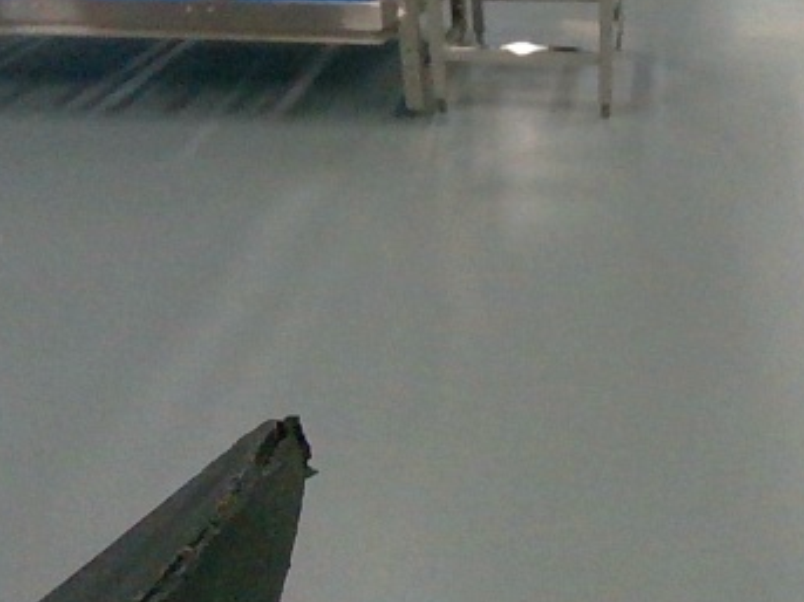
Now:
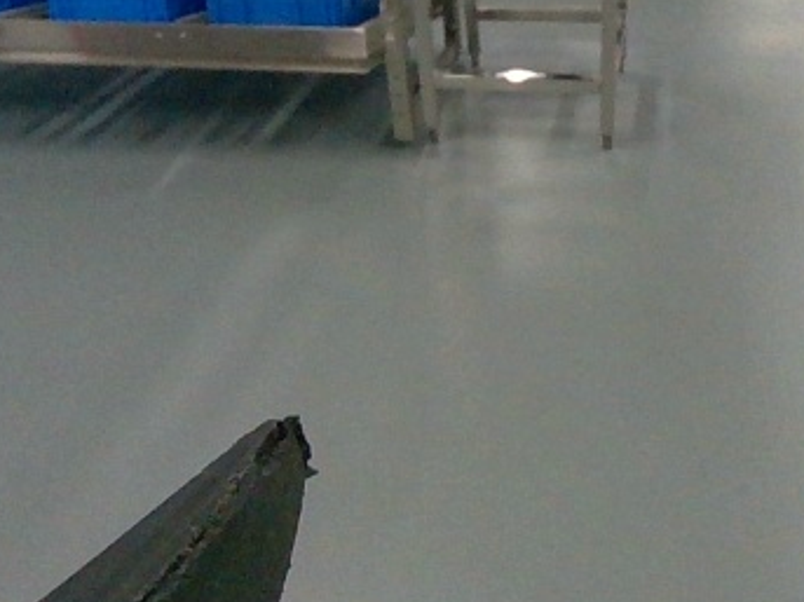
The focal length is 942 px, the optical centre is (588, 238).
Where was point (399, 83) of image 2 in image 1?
[411, 55]
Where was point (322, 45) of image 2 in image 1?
[340, 18]
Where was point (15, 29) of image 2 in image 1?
[53, 4]
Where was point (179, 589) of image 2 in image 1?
on the gripper
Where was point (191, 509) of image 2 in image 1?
on the gripper
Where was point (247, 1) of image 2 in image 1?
out of view
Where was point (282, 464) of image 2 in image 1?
on the gripper
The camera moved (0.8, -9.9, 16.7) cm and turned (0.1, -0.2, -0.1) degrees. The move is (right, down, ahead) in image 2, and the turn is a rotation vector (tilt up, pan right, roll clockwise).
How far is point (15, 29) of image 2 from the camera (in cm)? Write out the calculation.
In image 1: (53, 4)
Lens distortion: small
Without the rotation = (53, 4) rotated by (-0.1, 0.2, 0.1) degrees = (58, 5)
Parallax in x = 58 − 15 = 43 px
Pixels from centre = 58 − 588 = -530 px
Depth = (focal length × move right − pixels from centre × move ahead) ÷ parallax = (942 × 0.8 − (-530) × 16.7) ÷ 43 = (753.6 − (-8851)) ÷ 43 = 9604.6 ÷ 43 = 223.4 cm
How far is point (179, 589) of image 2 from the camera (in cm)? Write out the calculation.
In image 1: it moves with the camera, so can't triangulate
Depth by eye ≈ 7.3 cm
